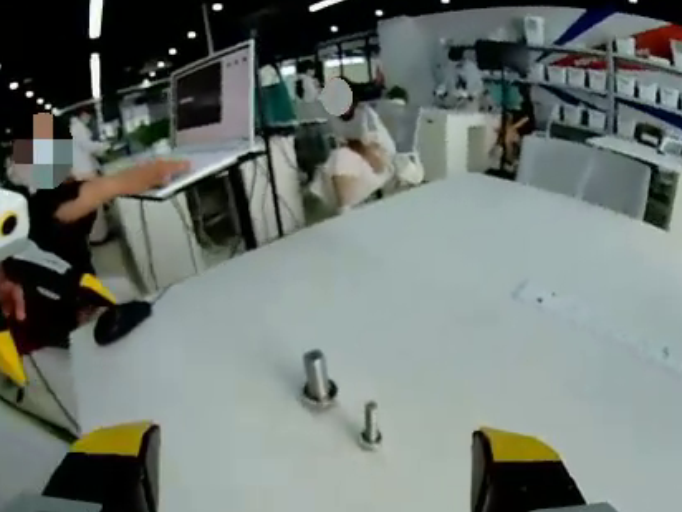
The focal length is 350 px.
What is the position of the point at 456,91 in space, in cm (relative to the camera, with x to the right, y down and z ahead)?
(131.0, -181.8, 346.8)

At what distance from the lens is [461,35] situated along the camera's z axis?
11.467 feet

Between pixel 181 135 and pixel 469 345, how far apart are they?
2.821 feet

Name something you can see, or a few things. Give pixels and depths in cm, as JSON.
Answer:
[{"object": "large bolt", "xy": [320, 376], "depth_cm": 31.1}]

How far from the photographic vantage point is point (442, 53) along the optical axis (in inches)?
143.87

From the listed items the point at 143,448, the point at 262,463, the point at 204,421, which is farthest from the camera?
the point at 204,421

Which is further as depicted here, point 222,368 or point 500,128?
point 500,128

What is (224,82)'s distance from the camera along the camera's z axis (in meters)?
0.726

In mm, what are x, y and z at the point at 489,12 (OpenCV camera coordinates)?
(1889, -2965, 3248)

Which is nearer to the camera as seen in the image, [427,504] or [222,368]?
[427,504]

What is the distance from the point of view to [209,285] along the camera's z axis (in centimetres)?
56.5

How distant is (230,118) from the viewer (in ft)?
2.389

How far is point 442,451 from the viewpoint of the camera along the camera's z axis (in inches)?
10.65

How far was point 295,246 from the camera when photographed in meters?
0.681

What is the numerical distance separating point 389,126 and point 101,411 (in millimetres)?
2915

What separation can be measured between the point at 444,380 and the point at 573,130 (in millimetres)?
4031

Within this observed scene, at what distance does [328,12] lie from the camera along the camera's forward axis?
404.9 cm

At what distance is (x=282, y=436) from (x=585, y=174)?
3.360 ft
